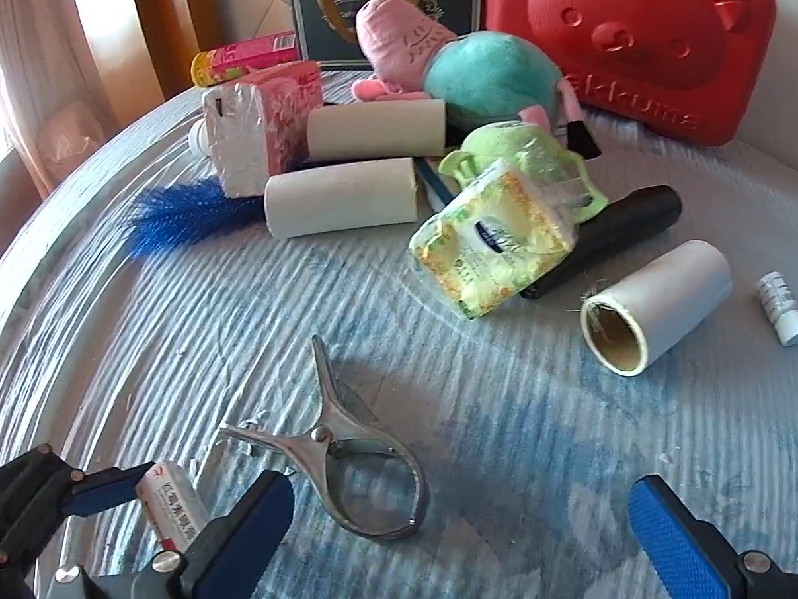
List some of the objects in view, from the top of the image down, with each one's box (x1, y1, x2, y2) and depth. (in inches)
white cardboard roll: [307, 99, 446, 161], 10.1 in
plush toy: [439, 122, 608, 224], 8.2 in
white cardboard roll: [264, 158, 417, 240], 9.5 in
yellow tissue packet: [409, 159, 575, 319], 7.7 in
blue brush: [125, 177, 266, 258], 10.2 in
black cylinder: [520, 185, 682, 299], 9.6 in
white cardboard roll: [580, 240, 733, 376], 8.4 in

